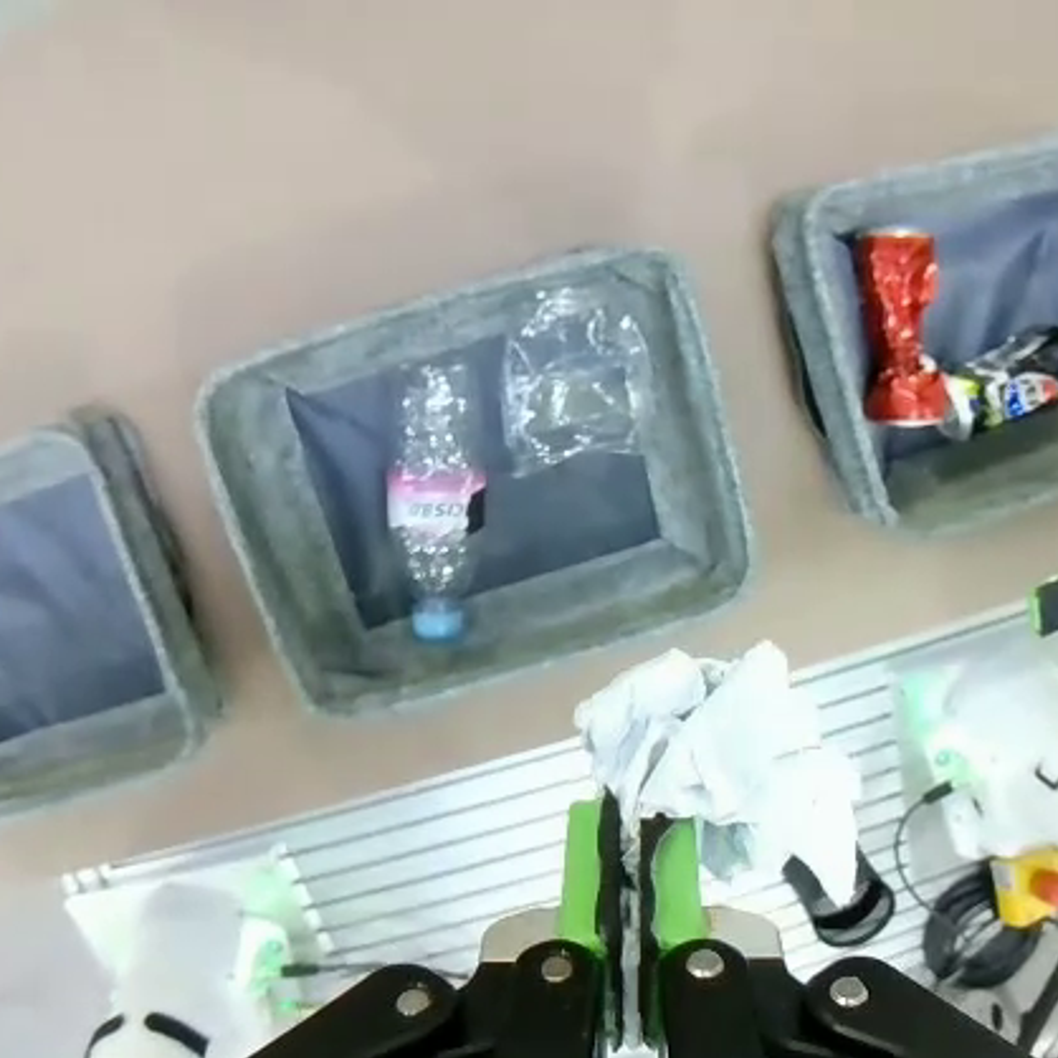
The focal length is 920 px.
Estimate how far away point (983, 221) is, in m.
0.55
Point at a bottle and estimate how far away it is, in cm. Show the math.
Position in the image: (436, 479)
Endpoints: (417, 637), (450, 368)
Span in the image = sqrt((450 - 417)^2 + (637 - 368)^2) = 271 px
Physical span: about 16.5 cm
Depth = focal length * physical span / span in the image = 920 * 16.5 / 271 = 56.0 cm
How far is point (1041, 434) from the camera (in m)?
0.60
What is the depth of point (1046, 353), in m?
0.55
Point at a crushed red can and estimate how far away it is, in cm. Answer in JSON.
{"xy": [899, 272], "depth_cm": 51.9}
